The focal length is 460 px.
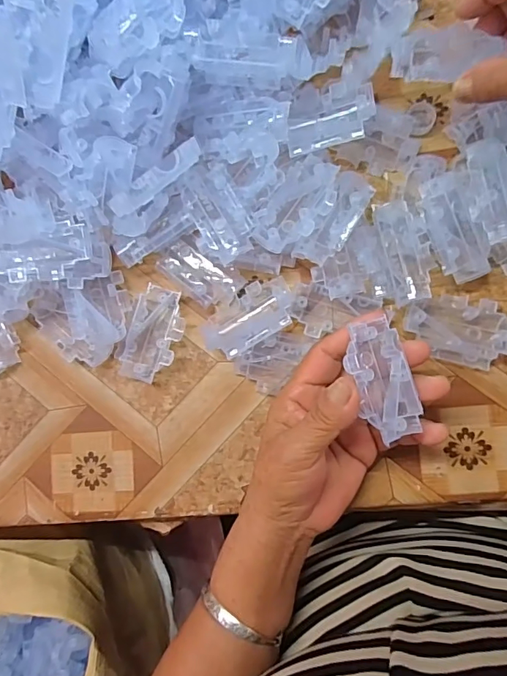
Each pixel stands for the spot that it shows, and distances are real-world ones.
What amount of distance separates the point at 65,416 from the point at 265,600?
0.636 ft

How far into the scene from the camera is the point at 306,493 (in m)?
0.26

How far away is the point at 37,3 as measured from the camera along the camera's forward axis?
11.01 inches

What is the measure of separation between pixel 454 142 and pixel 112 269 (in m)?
0.26

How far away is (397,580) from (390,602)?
15mm

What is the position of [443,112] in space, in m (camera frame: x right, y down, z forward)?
(0.134, -0.159, 0.331)

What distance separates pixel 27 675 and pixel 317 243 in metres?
0.53

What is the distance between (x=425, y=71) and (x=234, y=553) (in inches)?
12.41

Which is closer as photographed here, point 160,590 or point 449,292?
point 449,292

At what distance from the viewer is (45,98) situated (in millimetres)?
288

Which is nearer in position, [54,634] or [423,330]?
[423,330]

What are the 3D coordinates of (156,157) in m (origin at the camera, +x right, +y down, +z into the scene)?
(-0.066, -0.121, 0.314)

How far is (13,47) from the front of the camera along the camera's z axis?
280mm

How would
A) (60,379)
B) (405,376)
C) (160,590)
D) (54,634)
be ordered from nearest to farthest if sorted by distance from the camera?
(405,376)
(60,379)
(54,634)
(160,590)

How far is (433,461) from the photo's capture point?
0.31 meters

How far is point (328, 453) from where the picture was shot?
0.29 m

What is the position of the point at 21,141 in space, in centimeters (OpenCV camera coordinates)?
(-15.7, -13.2, 31.3)

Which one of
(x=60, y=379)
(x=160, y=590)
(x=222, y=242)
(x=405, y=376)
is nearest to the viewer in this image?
(x=405, y=376)

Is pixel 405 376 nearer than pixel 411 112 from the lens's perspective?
Yes

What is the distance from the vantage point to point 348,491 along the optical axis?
283 millimetres

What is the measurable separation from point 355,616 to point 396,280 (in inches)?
8.65

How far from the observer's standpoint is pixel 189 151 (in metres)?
0.30

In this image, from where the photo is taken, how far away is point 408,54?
285 millimetres
